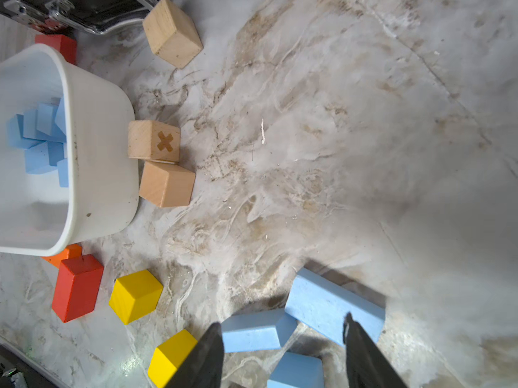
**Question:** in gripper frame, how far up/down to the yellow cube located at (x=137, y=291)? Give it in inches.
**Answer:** 3.2 inches down

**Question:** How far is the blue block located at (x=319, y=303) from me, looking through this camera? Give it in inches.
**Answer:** 6.2 inches

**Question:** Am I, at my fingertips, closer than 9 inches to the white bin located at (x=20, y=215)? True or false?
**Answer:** false

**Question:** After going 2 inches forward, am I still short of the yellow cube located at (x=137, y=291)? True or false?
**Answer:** true

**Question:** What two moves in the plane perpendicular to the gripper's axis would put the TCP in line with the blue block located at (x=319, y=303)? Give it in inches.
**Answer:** 0.9 inches to the right; 1.6 inches down

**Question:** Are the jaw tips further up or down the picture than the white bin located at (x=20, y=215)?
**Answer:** down

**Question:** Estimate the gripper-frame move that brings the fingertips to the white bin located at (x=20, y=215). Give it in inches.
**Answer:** 14.0 inches to the left; 2.9 inches down; 8.3 inches forward

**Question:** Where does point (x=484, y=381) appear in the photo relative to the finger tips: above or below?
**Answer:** below

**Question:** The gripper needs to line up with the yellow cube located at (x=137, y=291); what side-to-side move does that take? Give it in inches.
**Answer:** 5.4 inches to the left

